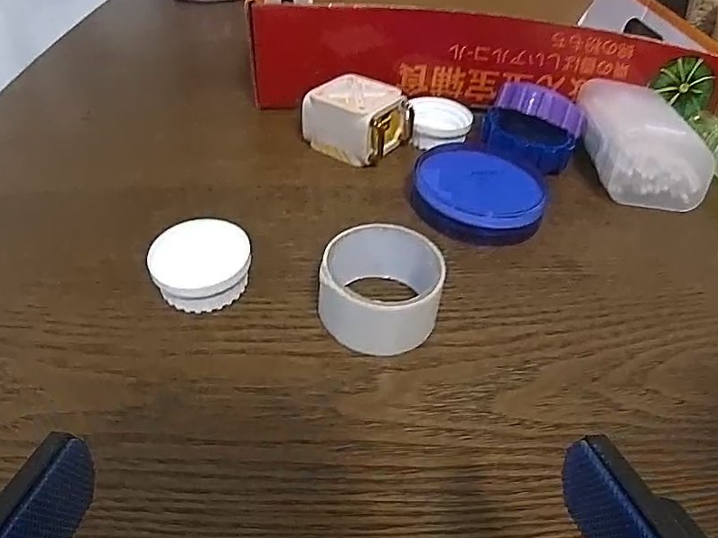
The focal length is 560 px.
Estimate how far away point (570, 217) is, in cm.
25.8
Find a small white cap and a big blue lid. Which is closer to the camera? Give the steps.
Small white cap: at (196, 262), depth ~ 20.8 cm
Big blue lid: at (477, 189), depth ~ 24.8 cm
Depths: 20.8 < 24.8
Closer to the camera: small white cap
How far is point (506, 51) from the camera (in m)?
0.297
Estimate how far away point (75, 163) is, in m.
0.295
